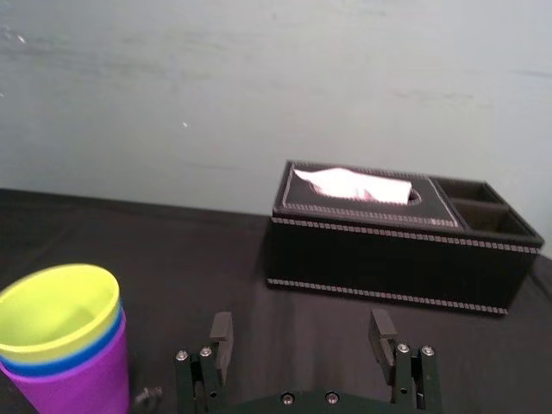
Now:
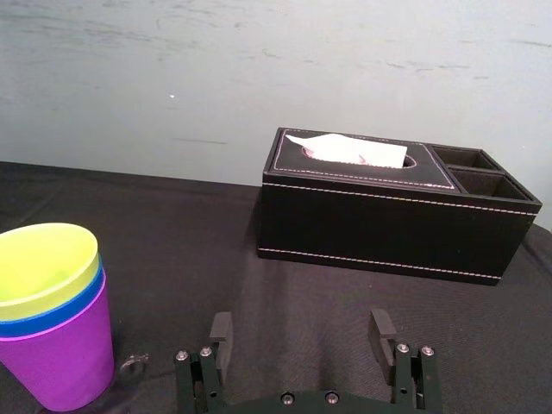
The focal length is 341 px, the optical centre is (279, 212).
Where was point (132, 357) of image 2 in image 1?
[146, 390]
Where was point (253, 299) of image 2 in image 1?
[262, 332]
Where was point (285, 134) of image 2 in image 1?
[293, 169]
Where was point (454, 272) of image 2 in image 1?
[460, 306]
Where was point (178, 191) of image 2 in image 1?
[190, 221]
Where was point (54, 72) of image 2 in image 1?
[74, 101]
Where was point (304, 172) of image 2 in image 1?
[312, 209]
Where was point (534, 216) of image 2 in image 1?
[536, 253]
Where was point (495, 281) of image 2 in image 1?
[501, 315]
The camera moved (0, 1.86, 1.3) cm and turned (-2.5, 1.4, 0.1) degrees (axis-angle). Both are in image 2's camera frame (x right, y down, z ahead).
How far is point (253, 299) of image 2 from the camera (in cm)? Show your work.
Same point in image 1: (262, 332)
Lens distortion: small
Without the rotation = (262, 332) rotated by (2.5, -1.4, -0.1) degrees = (254, 316)
Shift in y = 316 - 299 = 17 px
Pixels from centre = 316 - 212 = 104 px
Depth = (focal length * move down - pixels from centre * move ahead) / shift = (341 * 1.86 - 104 * 1.3) / 17 = (634.26 - 135.2) / 17 = 499.06 / 17 = 29.4 cm
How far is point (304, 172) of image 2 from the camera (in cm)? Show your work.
Same point in image 1: (312, 209)
Lens distortion: small
Without the rotation = (312, 209) rotated by (2.5, -1.4, -0.1) degrees = (304, 194)
Shift in y = 194 - 172 = 22 px
Pixels from centre = 194 - 212 = -18 px
Depth = (focal length * move down - pixels from centre * move ahead) / shift = (341 * 1.86 - (-18) * 1.3) / 22 = (634.26 - (-23.4)) / 22 = 657.66 / 22 = 29.9 cm
